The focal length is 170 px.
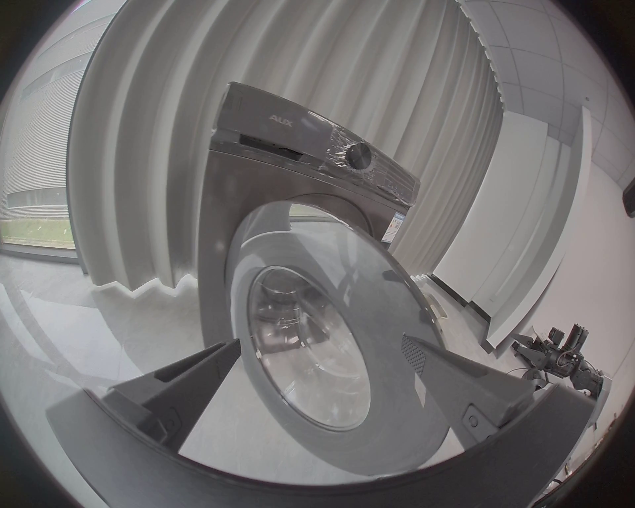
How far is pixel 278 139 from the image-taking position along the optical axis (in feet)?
0.867

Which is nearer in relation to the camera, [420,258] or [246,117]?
[246,117]

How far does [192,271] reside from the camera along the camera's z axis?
0.804 m

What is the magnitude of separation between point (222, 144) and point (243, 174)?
0.219 feet

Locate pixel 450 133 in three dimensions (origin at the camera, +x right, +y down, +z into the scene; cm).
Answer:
(102.6, -92.4, 92.5)

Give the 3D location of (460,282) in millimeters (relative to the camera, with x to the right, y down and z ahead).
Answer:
(2016, 397, 1942)

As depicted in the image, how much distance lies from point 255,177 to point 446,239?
241.8cm

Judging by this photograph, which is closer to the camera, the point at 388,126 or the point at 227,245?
the point at 227,245

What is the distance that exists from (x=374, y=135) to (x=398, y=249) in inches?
39.98

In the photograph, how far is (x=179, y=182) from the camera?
0.539 meters

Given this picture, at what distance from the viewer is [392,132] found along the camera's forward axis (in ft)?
2.605

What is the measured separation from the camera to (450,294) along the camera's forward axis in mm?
2072

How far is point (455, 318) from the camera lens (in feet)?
5.023

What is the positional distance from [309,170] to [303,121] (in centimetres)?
9.8

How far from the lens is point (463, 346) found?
3.723 feet

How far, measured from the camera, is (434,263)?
7.072 feet

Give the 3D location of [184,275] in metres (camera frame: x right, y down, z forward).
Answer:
(-0.711, 0.118, 0.786)

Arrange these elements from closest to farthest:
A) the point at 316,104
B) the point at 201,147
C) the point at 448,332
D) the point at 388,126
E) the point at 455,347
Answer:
the point at 201,147 → the point at 316,104 → the point at 388,126 → the point at 455,347 → the point at 448,332

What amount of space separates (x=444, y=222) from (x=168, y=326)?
7.907 feet

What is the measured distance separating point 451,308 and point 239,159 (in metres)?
2.468

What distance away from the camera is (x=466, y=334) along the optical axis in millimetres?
1317

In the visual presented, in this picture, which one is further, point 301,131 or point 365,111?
point 365,111

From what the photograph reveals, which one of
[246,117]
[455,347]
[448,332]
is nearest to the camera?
[246,117]
